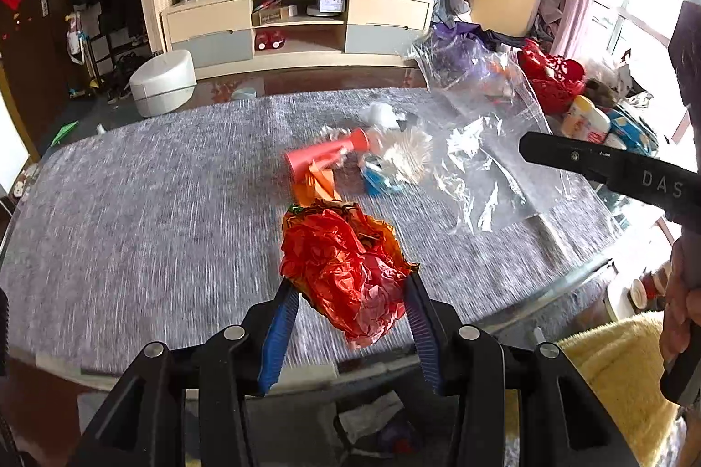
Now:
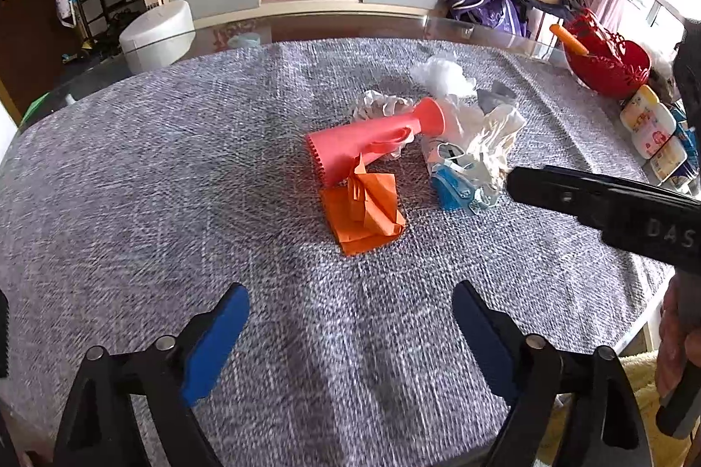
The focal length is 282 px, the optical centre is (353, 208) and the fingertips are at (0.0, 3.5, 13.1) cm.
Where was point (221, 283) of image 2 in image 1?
[231, 236]
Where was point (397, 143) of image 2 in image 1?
[335, 154]
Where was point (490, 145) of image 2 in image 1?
[404, 154]
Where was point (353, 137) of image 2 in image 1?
[311, 152]
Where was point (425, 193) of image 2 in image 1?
[360, 188]
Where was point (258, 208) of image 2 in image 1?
[255, 197]
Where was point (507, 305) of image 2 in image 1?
[416, 252]
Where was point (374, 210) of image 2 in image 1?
[320, 190]
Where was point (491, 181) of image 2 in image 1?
[400, 175]
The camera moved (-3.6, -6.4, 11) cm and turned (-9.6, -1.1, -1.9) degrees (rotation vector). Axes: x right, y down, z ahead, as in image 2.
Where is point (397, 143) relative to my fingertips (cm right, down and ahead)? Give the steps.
Match in image 1: (335, 154)
Lens distortion: small
With the camera's turn undone = (335, 154) rotated by (9.6, 1.1, 1.9) degrees = (342, 102)
Parallax in x = 342 - 397 = -55 px
Pixels from centre = 342 - 353 = -11 px
Depth = (focal length * move right - pixels from centre * move ahead) / parallax = (282 * (-3.6) - (-11) * 11) / (-55) = (-1015.2 - (-121)) / (-55) = -894.2 / (-55) = 16.3 cm
Right of the camera: about 2.6 cm
Down from the camera: about -3.9 cm
Offset = (right, down, depth) - fingertips = (2.6, -3.9, 16.3) - (0.0, 3.5, 13.1) = (2.6, -7.4, 3.2) cm
Between the fingers? no
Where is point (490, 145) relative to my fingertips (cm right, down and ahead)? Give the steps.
Match in image 1: (404, 154)
Lens distortion: too large to triangulate
Depth: about 18.2 cm
Right of the camera: about 9.9 cm
Down from the camera: about -4.6 cm
Offset = (right, down, depth) - fingertips = (9.9, -4.6, 18.2) - (0.0, 3.5, 13.1) = (9.9, -8.1, 5.1) cm
Between the fingers? no
